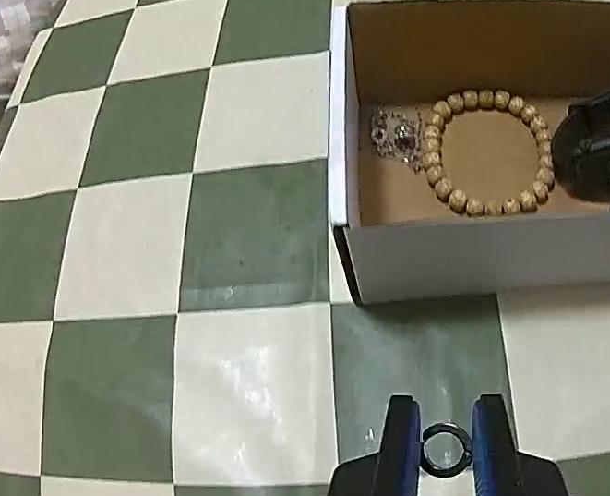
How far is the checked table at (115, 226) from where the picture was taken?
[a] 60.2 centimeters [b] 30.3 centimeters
[b] 30.3 centimeters
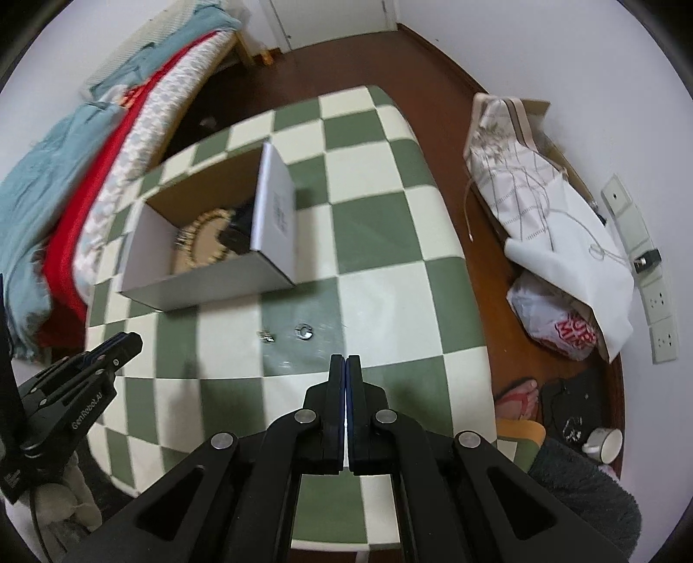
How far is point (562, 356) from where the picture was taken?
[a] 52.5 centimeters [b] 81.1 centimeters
[a] 52.5 centimeters
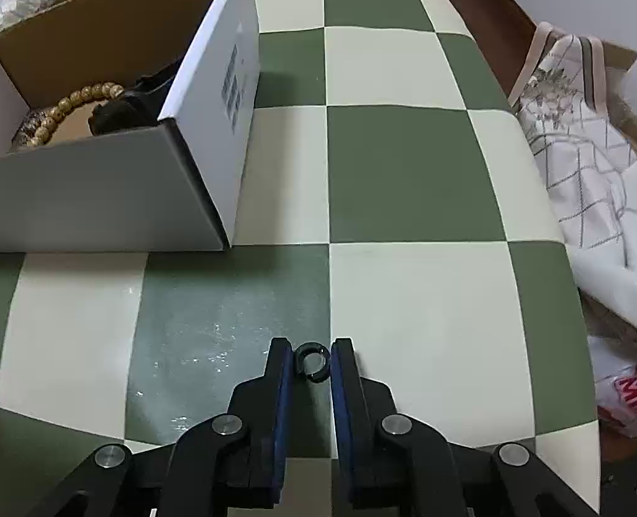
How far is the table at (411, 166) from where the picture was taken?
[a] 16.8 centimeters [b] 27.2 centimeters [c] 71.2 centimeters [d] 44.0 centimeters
[a] 16.8 centimeters
